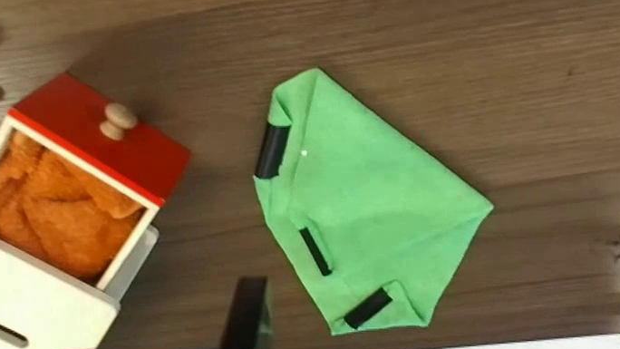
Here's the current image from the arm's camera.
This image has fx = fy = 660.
The scene depth at the point at (92, 256) is 521 mm.
From the viewpoint of this photo, the point at (464, 274) is 553 mm away.
From where the picture was taken, the point at (207, 137) is about 531 mm away.
Seen from the camera, the point at (104, 91) lies at a depth of 525 mm.
